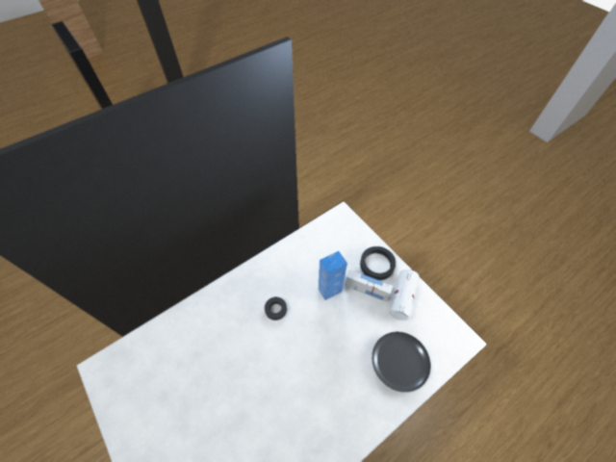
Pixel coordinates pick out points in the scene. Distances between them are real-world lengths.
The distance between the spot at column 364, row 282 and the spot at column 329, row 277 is 13.1cm.
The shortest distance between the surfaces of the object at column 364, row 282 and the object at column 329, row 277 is 1.6cm.
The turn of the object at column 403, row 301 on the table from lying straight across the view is 70 degrees.
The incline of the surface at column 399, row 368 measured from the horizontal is 0 degrees.
